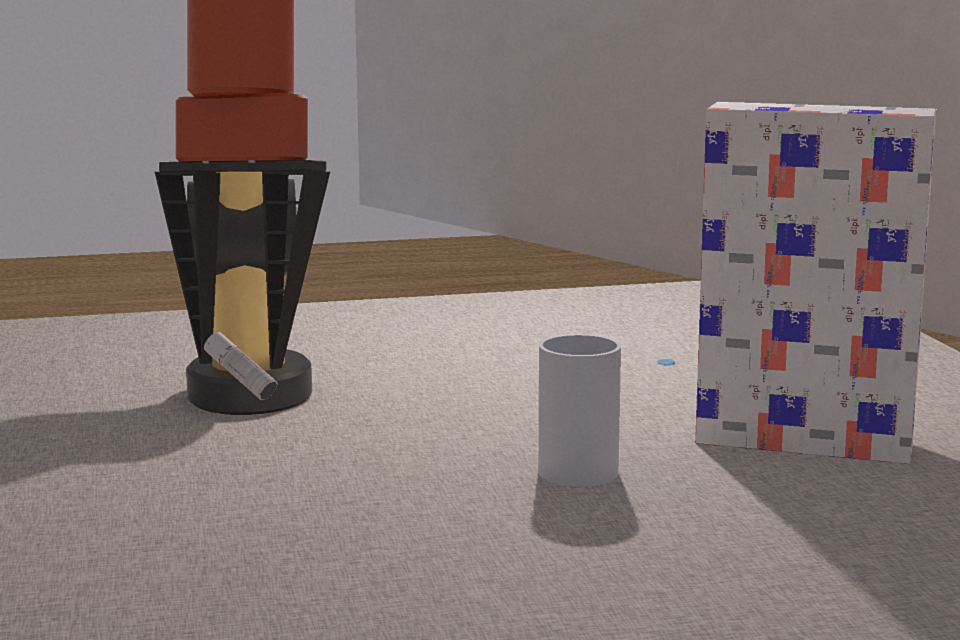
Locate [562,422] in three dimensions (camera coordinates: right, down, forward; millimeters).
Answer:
(66, 82, 1249)

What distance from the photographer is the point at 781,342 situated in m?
1.31

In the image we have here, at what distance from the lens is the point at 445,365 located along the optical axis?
1599mm

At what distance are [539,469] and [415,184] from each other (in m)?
5.10

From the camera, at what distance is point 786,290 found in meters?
1.30

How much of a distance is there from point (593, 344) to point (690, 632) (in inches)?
13.56

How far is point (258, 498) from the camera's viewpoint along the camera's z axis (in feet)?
4.05

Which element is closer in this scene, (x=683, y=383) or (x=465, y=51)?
(x=683, y=383)

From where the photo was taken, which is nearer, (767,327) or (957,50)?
(767,327)

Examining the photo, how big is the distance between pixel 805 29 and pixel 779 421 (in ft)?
11.91

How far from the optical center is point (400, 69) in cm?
627.6

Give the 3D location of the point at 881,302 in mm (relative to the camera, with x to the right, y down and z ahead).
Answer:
(331, -14, 1281)

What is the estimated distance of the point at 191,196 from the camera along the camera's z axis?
1.41 m

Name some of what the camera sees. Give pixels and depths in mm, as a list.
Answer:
- battery (240,366): 917 mm

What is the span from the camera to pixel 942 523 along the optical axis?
118.0 centimetres

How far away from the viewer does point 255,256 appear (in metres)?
1.42

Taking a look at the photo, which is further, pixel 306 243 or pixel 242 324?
pixel 242 324

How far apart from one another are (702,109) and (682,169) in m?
0.22
